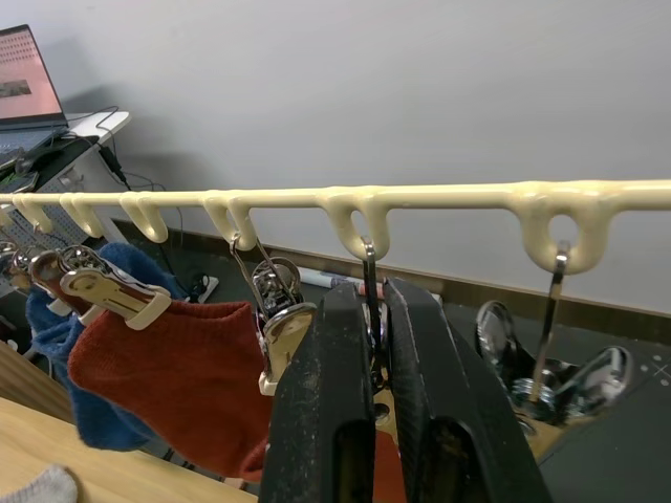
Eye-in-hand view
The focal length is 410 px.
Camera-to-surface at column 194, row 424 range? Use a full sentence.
In this image, the depth of the surface at column 194, row 424 is roughly 0.251 m.
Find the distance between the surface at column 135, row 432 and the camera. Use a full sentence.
The surface at column 135, row 432 lies at roughly 0.279 m from the camera.
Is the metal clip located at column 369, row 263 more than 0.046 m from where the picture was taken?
Yes.
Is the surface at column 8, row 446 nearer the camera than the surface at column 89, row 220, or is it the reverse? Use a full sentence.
Looking at the surface at column 8, row 446 and the surface at column 89, row 220, what sits nearer the lens is the surface at column 89, row 220.
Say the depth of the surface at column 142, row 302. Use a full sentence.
The range from the camera to the surface at column 142, row 302 is 0.191 m.
